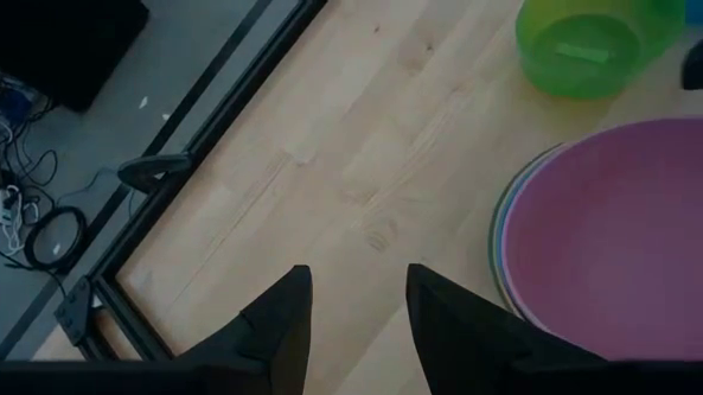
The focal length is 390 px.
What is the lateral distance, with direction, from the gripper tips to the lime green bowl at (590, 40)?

right 241 mm

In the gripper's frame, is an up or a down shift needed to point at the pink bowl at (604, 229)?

down

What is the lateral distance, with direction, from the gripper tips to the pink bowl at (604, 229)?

right 175 mm

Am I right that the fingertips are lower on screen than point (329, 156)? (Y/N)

Y

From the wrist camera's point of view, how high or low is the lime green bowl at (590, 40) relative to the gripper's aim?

up 90 mm

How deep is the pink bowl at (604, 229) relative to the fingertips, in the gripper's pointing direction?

approximately 141 mm

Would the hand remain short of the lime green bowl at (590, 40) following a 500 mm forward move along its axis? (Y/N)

N

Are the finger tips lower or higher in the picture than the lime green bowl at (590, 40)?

lower

